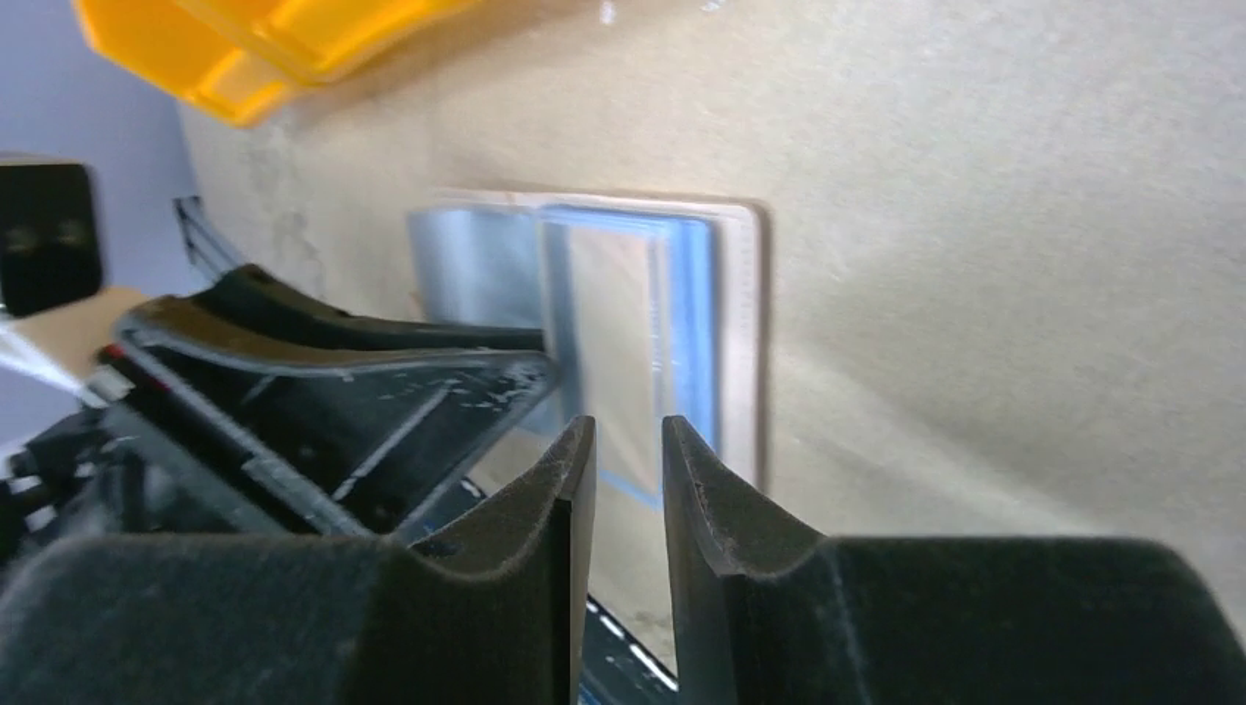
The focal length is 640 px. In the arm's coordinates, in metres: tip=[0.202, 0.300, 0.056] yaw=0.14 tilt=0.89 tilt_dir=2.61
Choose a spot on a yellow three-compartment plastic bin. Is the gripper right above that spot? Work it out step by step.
Yellow three-compartment plastic bin: at (300, 44)
Going straight down, the gripper lands at: (747, 370)
Offset right in the image ≈ -0.169 m
Offset up in the image ≈ 0.090 m
Image right, in the arm's axes = (cos(yaw), sin(yaw)) = (cos(0.14), sin(0.14)) = (0.990, 0.140)
Image up, in the arm's axes = (-sin(yaw), cos(yaw)) = (-0.140, 0.990)
Move = offset right × image right + offset up × image up = -0.169 × (0.990, 0.140) + 0.090 × (-0.140, 0.990) = (-0.180, 0.065) m
Goal = tip + move = (0.202, 0.300) + (-0.180, 0.065) = (0.022, 0.365) m
Distance to move = √((-0.180)² + 0.065²) = 0.191 m
Lined up (within 0.02 m)? 0.191 ≥ 0.02, so no
